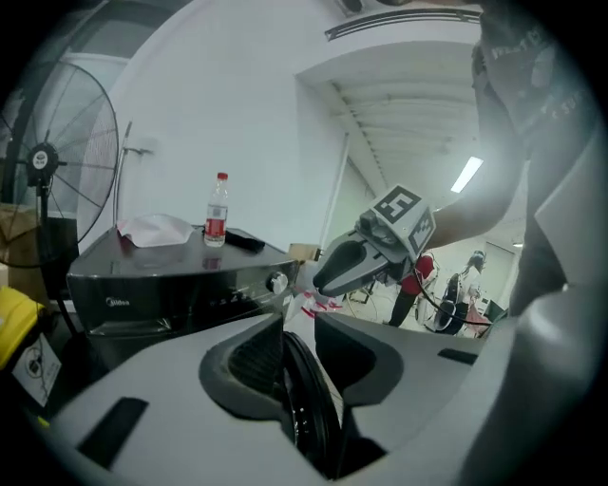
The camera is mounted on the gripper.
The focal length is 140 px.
**Under 3 m from the camera, pixel (x=339, y=165)?
A. No
B. Yes**
B

**quick q: pixel (x=391, y=174) farther from cam than pixel (x=300, y=124)?
A. No
B. Yes**
B

**As seen in the photo, which lies farther from the camera: pixel (x=345, y=207) or pixel (x=273, y=173)?
A. pixel (x=345, y=207)
B. pixel (x=273, y=173)**
A

**What's farther from the viewpoint: pixel (x=324, y=197) or pixel (x=256, y=301)?
A. pixel (x=256, y=301)
B. pixel (x=324, y=197)**
B

